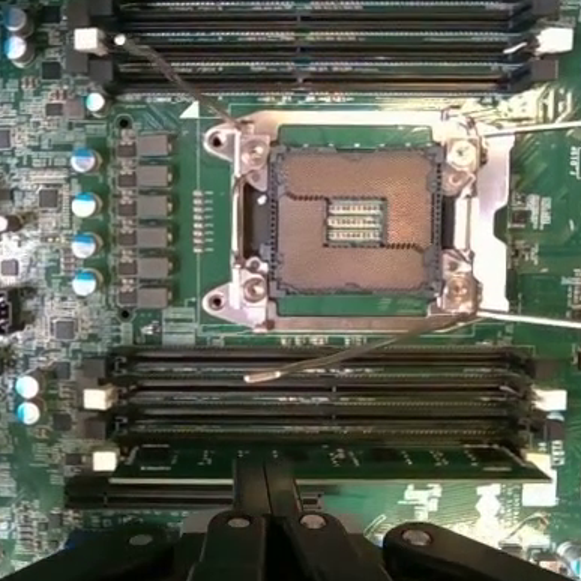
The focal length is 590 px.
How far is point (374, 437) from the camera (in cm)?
20.7
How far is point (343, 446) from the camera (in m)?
0.204
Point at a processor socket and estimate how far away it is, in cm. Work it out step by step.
Location: (361, 234)
Edge pixels: (233, 221), (491, 221)
Span in the image = 491 - 233 = 258 px
Real span ≈ 8.5 cm
Depth = focal length * real span / span in the image = 590 * 8.5 / 258 = 19.4 cm
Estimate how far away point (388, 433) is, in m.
0.207
